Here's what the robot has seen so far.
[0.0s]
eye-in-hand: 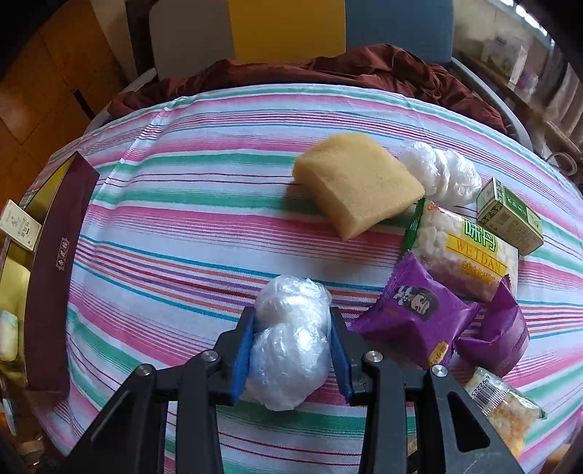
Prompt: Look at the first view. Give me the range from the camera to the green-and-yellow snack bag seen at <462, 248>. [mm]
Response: 109

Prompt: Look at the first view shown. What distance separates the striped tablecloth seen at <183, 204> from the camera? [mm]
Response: 163

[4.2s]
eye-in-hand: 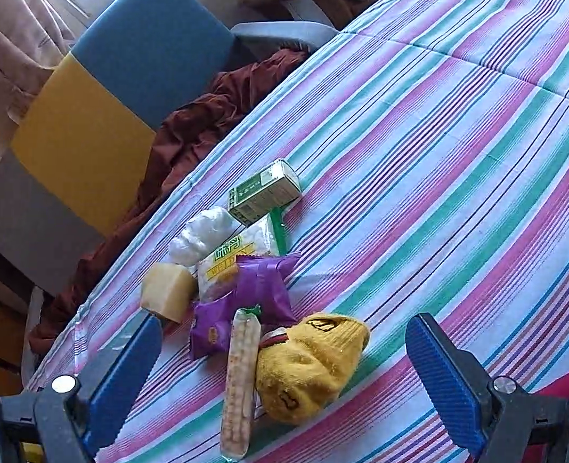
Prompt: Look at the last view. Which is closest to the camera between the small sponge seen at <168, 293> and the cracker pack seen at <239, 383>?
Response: cracker pack

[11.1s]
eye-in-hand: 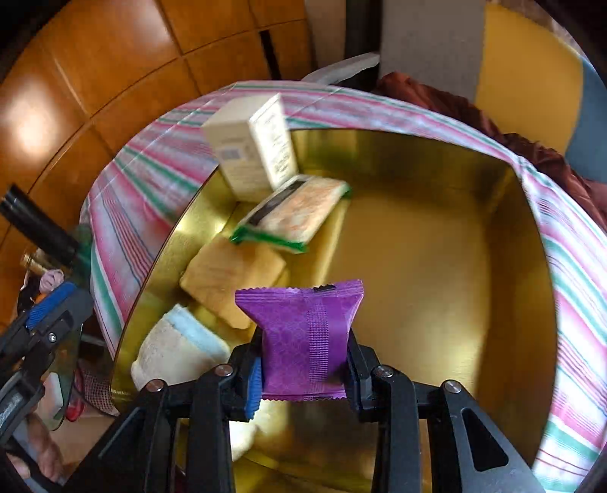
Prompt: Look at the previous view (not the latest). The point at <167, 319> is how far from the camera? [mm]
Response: 338

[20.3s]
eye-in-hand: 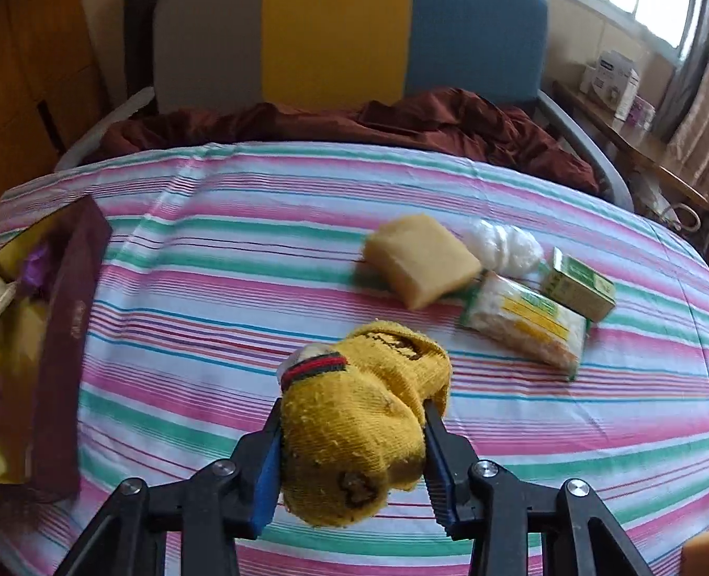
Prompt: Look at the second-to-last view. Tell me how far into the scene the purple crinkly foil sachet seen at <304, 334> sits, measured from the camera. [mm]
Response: 93

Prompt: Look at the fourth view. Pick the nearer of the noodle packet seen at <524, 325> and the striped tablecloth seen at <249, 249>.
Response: noodle packet

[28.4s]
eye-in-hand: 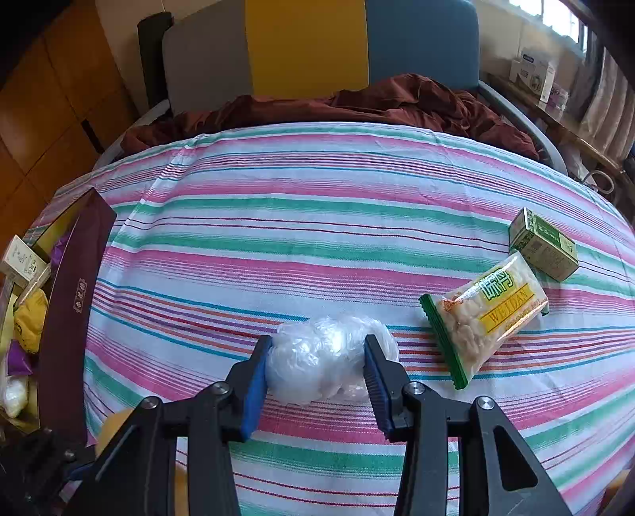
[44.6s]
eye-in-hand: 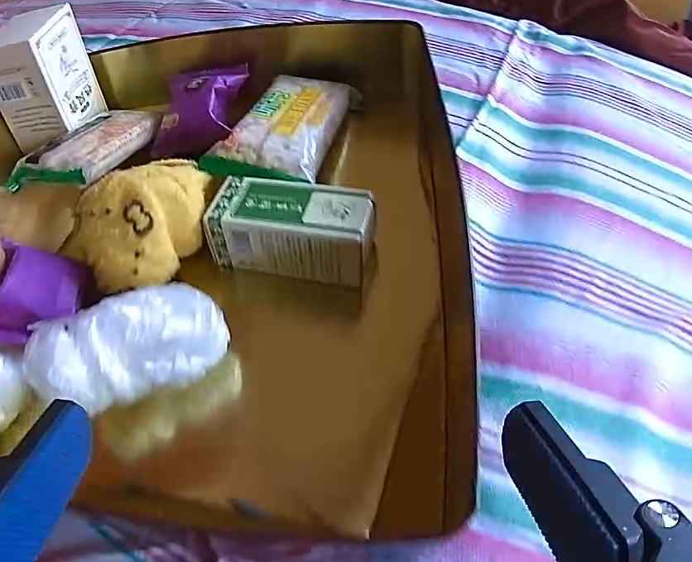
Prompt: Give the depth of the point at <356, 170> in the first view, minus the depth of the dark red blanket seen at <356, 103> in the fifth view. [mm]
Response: -232

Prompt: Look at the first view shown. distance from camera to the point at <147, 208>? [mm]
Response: 166

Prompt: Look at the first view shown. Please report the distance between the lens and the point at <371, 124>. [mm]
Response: 187

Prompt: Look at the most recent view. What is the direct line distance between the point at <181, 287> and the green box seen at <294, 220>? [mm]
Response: 54

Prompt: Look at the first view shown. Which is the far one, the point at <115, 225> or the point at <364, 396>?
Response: point at <115, 225>

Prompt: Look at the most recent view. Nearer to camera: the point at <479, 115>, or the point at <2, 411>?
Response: point at <2, 411>

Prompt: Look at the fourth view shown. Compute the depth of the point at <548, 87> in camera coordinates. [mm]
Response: 854

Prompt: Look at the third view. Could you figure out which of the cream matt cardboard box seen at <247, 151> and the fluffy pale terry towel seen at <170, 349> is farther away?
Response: cream matt cardboard box

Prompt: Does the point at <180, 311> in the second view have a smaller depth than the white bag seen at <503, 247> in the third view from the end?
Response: no

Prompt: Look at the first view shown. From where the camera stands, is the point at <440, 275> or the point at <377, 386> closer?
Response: point at <377, 386>

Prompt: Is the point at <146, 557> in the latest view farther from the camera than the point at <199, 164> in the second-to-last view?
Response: no

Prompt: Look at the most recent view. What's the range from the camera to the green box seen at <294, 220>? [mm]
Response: 210

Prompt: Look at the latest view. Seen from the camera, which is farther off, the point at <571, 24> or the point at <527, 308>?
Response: point at <571, 24>

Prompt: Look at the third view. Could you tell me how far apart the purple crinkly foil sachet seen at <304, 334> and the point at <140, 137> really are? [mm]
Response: 730

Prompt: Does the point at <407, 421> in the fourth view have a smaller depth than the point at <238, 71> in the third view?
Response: yes

